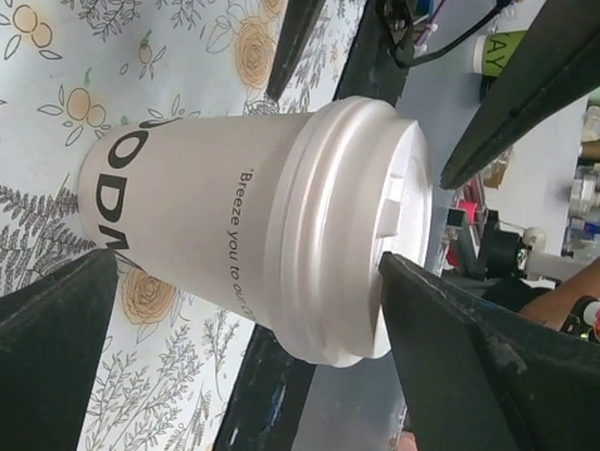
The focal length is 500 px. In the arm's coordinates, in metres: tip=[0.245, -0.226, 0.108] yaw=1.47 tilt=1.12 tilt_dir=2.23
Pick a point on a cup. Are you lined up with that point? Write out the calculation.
Cup: pixel (199, 212)
Going straight down, the gripper lands at: (247, 263)
Gap right in the image ~ 0.002 m
Gap up in the image ~ 0.012 m
Image right, in the arm's axes = (cos(yaw), sin(yaw)) = (cos(1.47), sin(1.47)) = (0.101, 0.995)
Image up, in the arm's axes = (-sin(yaw), cos(yaw)) = (-0.995, 0.101)
Move = gap right * image right + gap up * image up = 0.002 * (0.101, 0.995) + 0.012 * (-0.995, 0.101) = (-0.012, 0.003) m
Goal = tip + move = (0.245, -0.226) + (-0.012, 0.003) = (0.233, -0.223) m
Distance to move = sqrt((-0.012)**2 + 0.003**2) = 0.012 m
Lined up (within 0.02 m)? 0.012 < 0.02, so yes
